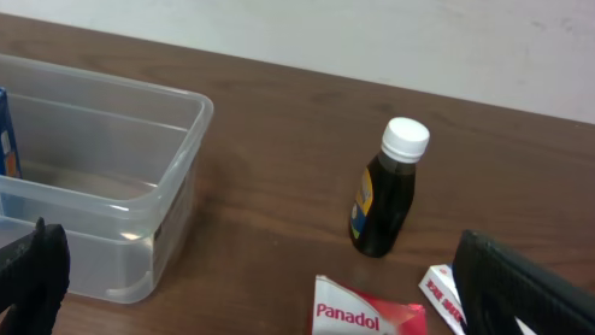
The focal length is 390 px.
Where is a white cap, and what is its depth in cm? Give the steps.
Position in the image: (406, 135)
Endpoints: (384, 133), (425, 147)
Apparent size = sqrt((425 - 384)**2 + (147 - 133)**2) = 43 px
True size ~ 2.9 cm
Depth = focal length * true size / apparent size = 390 * 2.9 / 43 = 26.3 cm
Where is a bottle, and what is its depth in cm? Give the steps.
Position in the image: (386, 194)
Endpoints: (362, 178), (412, 195)
Apparent size = sqrt((412 - 362)**2 + (195 - 178)**2) = 53 px
True size ~ 3.8 cm
Depth = focal length * true size / apparent size = 390 * 3.8 / 53 = 28.0 cm
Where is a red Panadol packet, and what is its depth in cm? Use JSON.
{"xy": [351, 312], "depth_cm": 23.7}
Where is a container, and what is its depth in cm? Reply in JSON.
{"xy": [110, 130], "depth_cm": 32.8}
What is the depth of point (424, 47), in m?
0.564
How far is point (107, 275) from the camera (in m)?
0.243
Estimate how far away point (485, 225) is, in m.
0.368
